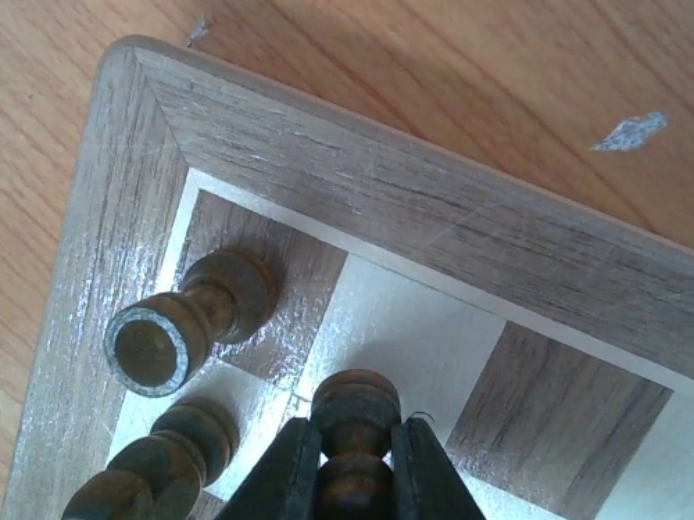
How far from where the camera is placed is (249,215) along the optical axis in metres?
0.099

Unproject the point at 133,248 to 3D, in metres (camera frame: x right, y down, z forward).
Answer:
(-0.041, -0.002, 0.106)

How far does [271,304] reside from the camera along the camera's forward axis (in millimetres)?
99

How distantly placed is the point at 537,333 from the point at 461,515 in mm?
40

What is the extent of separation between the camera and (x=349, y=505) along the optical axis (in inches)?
2.95

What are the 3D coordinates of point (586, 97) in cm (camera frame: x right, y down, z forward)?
(4.7, -3.2, 10.5)

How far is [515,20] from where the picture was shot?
4.12 inches

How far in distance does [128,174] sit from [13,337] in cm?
7.7

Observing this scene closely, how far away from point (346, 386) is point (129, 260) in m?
0.049

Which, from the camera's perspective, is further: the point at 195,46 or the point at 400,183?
the point at 195,46

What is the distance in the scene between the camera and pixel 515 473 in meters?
0.099

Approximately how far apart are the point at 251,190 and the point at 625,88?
0.074m

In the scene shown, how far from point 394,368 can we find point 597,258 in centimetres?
3.9

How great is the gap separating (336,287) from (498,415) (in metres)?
0.037

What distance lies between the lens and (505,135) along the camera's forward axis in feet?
0.361

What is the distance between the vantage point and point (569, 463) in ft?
0.315

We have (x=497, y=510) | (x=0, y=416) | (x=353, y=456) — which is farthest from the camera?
(x=0, y=416)

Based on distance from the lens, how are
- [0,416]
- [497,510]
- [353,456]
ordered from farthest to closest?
[0,416], [497,510], [353,456]

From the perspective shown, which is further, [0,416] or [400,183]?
[0,416]

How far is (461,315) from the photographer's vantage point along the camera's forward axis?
0.309 feet

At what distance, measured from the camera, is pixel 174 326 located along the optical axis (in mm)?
73

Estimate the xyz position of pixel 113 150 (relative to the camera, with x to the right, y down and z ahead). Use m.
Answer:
(-0.044, -0.021, 0.102)
